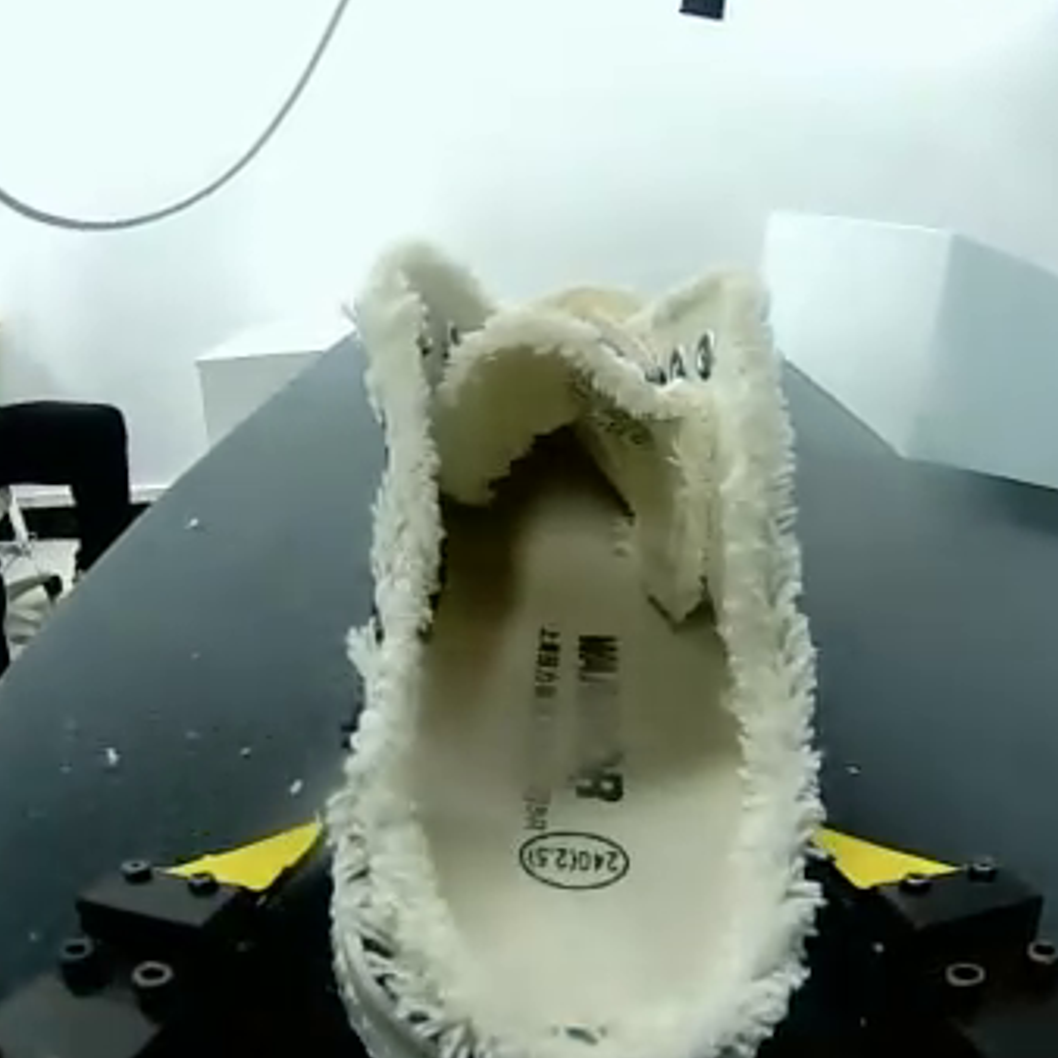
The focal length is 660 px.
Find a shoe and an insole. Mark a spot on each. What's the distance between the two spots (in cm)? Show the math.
Shoe: at (577, 799), depth ~ 11.3 cm
Insole: at (577, 727), depth ~ 12.9 cm
Gap across the image ~ 1.0 cm
Depth gap = 12.9 - 11.3 = 1.6 cm
Straight-line distance = sqrt(gap across the image**2 + depth gap**2) = sqrt(1.0**2 + 1.6**2) = 1.9 cm
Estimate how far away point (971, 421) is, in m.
0.335
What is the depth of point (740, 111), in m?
1.159
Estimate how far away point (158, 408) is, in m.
1.534
